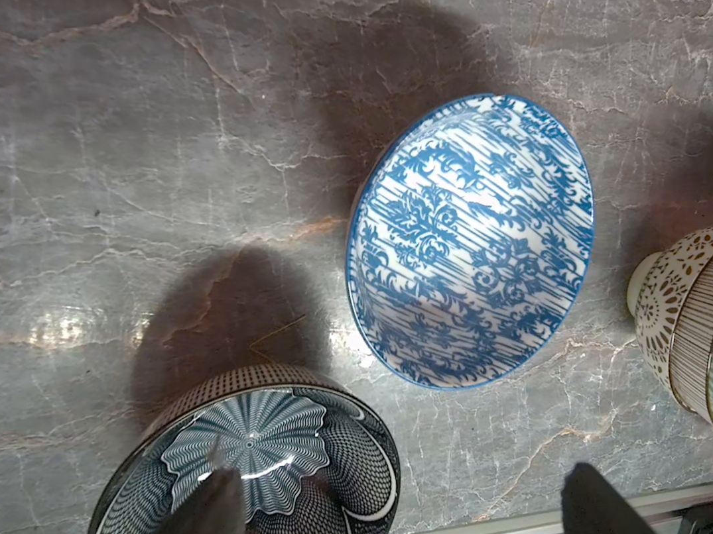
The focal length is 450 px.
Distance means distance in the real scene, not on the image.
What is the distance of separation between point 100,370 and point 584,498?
19.4 cm

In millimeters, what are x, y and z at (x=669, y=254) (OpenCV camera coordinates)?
(187, -7, 250)

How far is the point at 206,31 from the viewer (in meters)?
0.177

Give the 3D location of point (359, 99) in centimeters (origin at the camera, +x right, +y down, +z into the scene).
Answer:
(0.2, -7.3, 20.2)

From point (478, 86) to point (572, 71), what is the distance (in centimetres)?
6.1

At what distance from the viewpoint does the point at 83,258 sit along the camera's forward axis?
0.626 feet

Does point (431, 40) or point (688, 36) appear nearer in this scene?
point (431, 40)

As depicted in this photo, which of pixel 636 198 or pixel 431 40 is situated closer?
pixel 431 40

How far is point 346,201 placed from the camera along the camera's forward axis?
0.215 metres

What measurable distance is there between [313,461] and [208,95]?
0.542 ft

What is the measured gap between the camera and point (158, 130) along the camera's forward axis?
18.4 cm

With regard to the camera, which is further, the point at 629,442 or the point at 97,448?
the point at 629,442

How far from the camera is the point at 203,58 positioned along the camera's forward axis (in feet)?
0.591

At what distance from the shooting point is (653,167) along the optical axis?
0.882ft

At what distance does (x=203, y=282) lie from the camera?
207 mm

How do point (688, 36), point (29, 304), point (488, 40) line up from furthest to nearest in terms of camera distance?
point (688, 36) > point (488, 40) > point (29, 304)

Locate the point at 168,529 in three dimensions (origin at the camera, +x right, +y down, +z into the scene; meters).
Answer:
(-0.031, 0.041, 0.082)

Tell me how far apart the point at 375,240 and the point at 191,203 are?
0.080 meters

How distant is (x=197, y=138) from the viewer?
0.619ft

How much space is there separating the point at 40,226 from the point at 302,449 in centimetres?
14.3

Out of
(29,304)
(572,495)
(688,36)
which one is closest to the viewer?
(572,495)

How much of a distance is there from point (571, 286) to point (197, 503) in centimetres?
17.6

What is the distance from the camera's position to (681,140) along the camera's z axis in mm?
270
